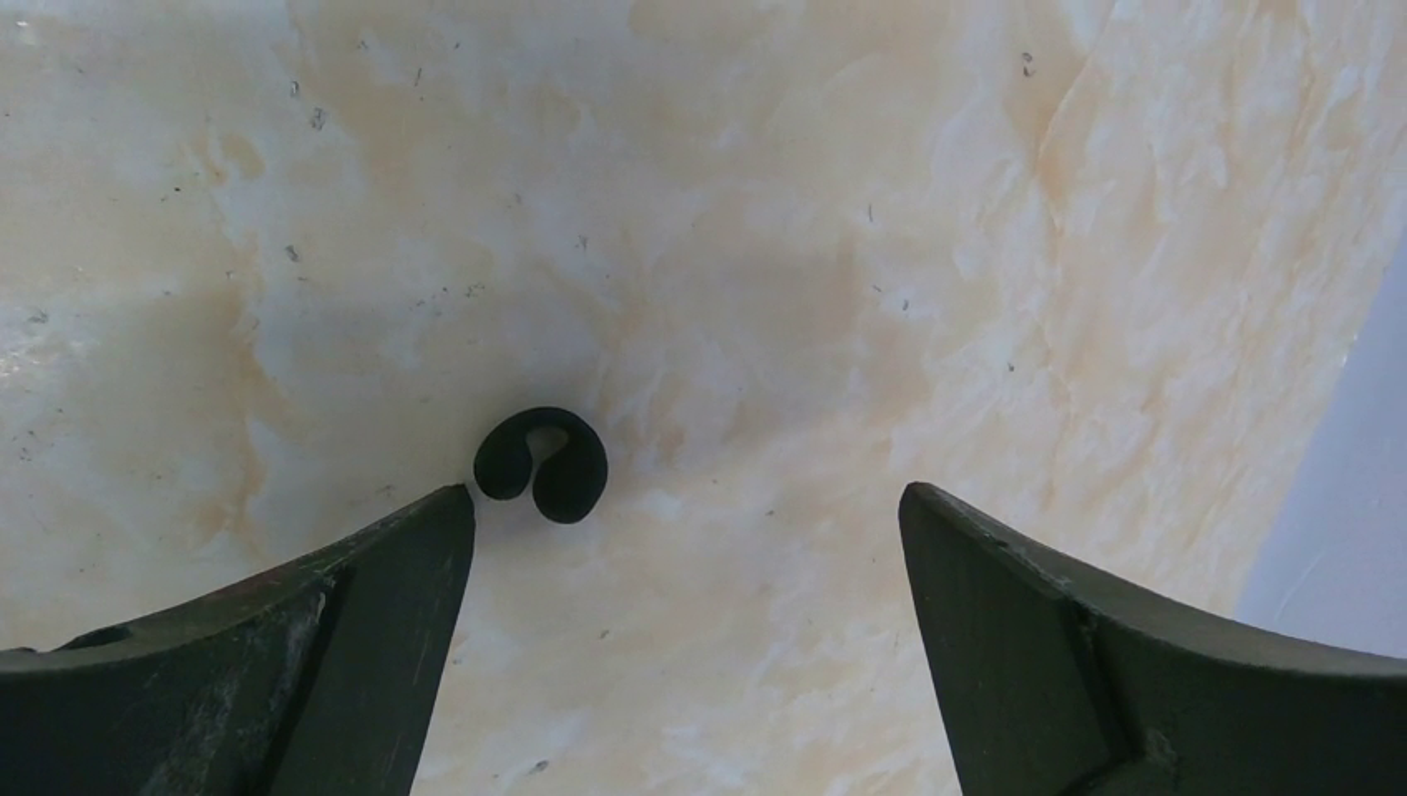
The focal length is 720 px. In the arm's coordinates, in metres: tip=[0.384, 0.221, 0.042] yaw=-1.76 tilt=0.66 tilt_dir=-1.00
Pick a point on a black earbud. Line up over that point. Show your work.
Black earbud: at (569, 485)
Going straight down, the gripper lands at: (635, 452)
Error right in the picture ≈ -0.017 m
Error up in the picture ≈ -0.003 m
Picture right, in the arm's axes = (cos(yaw), sin(yaw)) = (cos(-1.76), sin(-1.76)) = (-0.188, -0.982)
Picture up, in the arm's axes = (-sin(yaw), cos(yaw)) = (0.982, -0.188)
Move = error right · picture right + error up · picture up = -0.017 · (-0.188, -0.982) + (-0.003) · (0.982, -0.188) = (0.000, 0.017) m
Target = tip + move = (0.384, 0.221) + (0.000, 0.017) = (0.384, 0.238) m
Length of the move = √(0.000² + 0.017²) = 0.017 m
Lined up before the move (within 0.02 m)? 0.017 < 0.02, so yes
